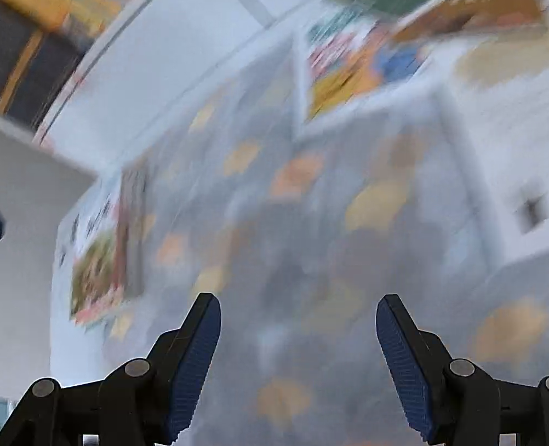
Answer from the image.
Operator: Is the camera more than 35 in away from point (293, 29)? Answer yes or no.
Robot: no
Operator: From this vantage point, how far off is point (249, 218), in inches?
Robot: 13.6
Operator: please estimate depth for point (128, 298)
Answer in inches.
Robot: 16.4
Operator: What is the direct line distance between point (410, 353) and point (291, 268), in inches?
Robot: 8.5
